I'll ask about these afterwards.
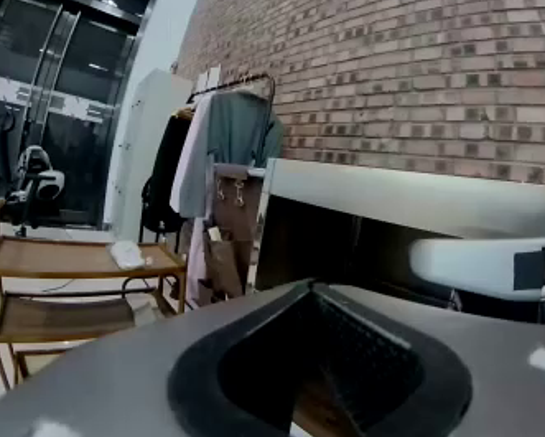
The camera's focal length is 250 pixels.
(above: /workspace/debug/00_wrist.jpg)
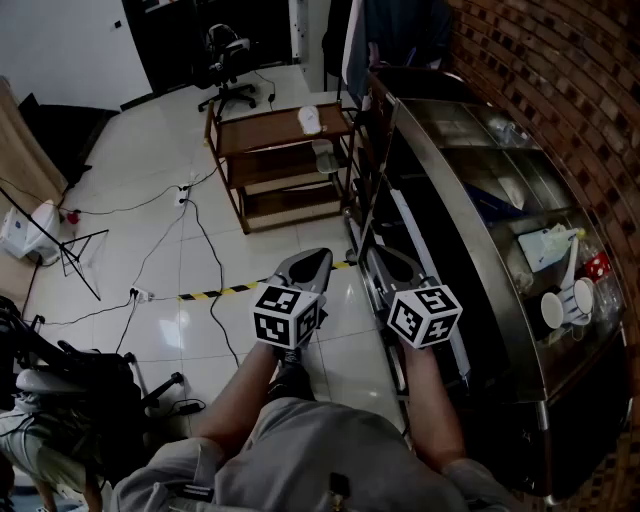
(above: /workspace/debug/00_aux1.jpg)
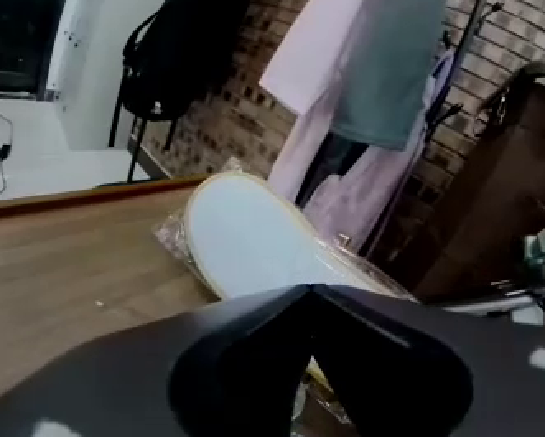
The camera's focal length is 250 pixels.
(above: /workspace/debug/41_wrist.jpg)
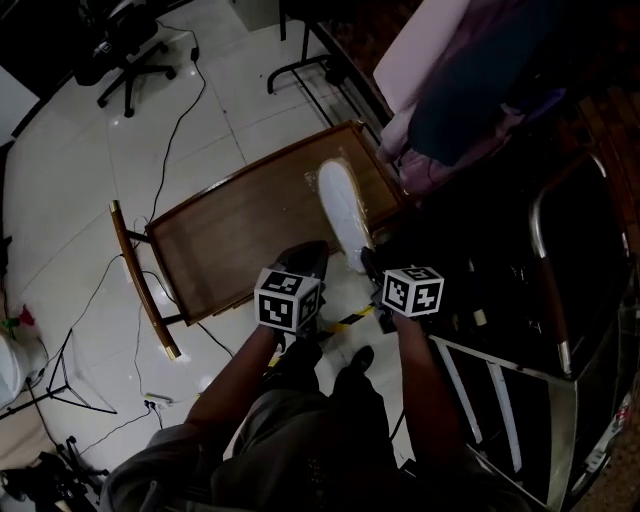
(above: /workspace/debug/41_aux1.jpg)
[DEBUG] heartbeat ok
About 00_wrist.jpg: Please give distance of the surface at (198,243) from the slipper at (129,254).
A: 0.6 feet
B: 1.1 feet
B
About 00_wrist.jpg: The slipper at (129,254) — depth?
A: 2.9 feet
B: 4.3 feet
A
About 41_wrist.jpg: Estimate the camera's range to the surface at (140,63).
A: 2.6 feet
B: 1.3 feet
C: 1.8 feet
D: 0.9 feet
A
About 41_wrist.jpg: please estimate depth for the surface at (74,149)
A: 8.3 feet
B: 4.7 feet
B
